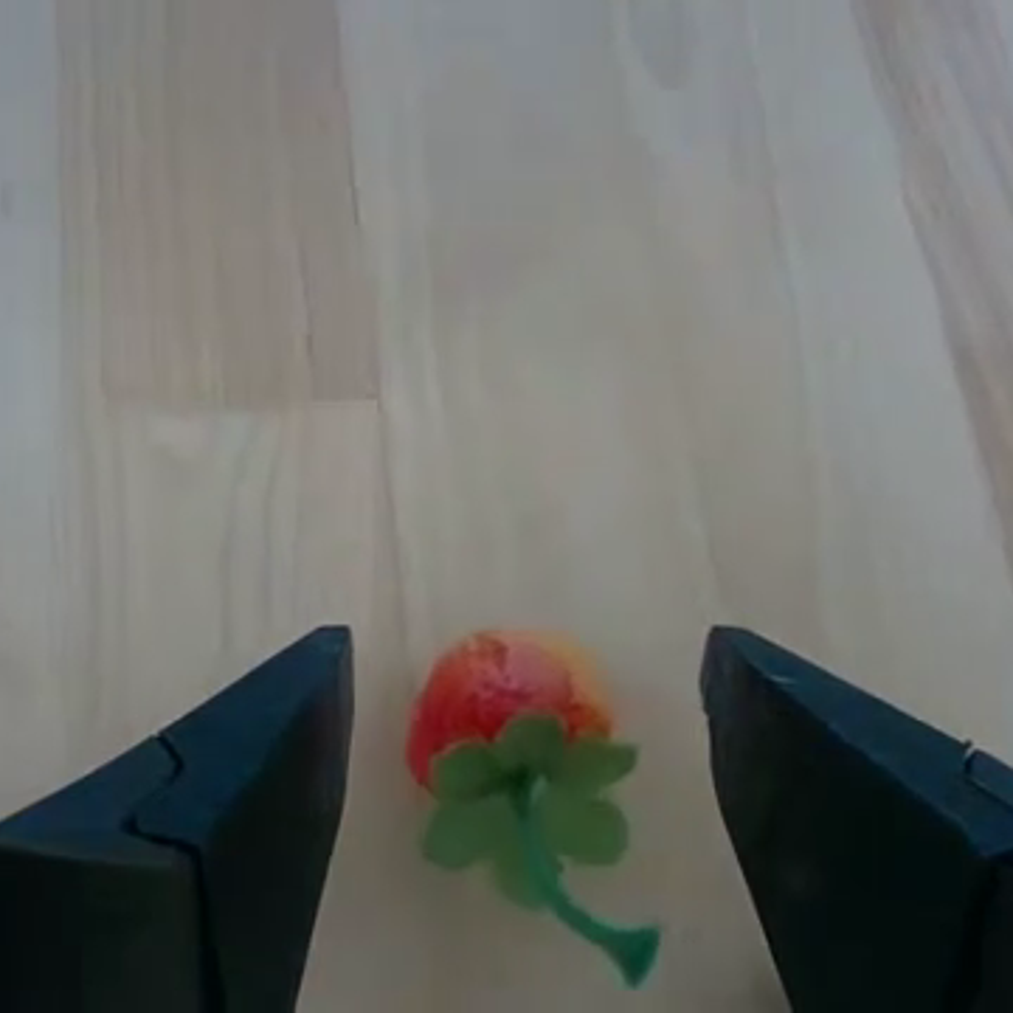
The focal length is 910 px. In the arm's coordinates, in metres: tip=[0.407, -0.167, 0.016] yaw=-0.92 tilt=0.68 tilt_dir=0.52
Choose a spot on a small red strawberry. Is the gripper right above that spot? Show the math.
Small red strawberry: pixel (502, 702)
Spot straight below the gripper: (506, 679)
Gap right in the picture: about -0.001 m
Gap up in the picture: about -0.003 m
Picture right, in the arm's axes = (cos(yaw), sin(yaw)) = (cos(-0.92), sin(-0.92)) = (0.606, -0.796)
Picture up, in the arm's axes = (-sin(yaw), cos(yaw)) = (0.796, 0.606)
Move = gap right * picture right + gap up * picture up = -0.001 * (0.606, -0.796) + (-0.003) * (0.796, 0.606) = (-0.003, -0.001) m
Goal = tip + move = (0.407, -0.167) + (-0.003, -0.001) = (0.404, -0.168) m
Distance to move = sqrt((-0.003)^2 + (-0.001)^2) = 0.003 m
Lined up (within 0.02 m)? 0.003 < 0.02, so yes
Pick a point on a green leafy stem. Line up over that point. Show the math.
Green leafy stem: pixel (538, 825)
Spot straight below the gripper: (506, 679)
Gap right in the picture: about 0.004 m
Gap up in the picture: about -0.017 m
Picture right, in the arm's axes = (cos(yaw), sin(yaw)) = (cos(-0.92), sin(-0.92)) = (0.606, -0.796)
Picture up, in the arm's axes = (-sin(yaw), cos(yaw)) = (0.796, 0.606)
Move = gap right * picture right + gap up * picture up = 0.004 * (0.606, -0.796) + (-0.017) * (0.796, 0.606) = (-0.011, -0.013) m
Goal = tip + move = (0.407, -0.167) + (-0.011, -0.013) = (0.396, -0.180) m
Distance to move = sqrt((-0.011)^2 + (-0.013)^2) = 0.017 m
Already lined up (within 0.02 m)? 0.017 < 0.02, so yes
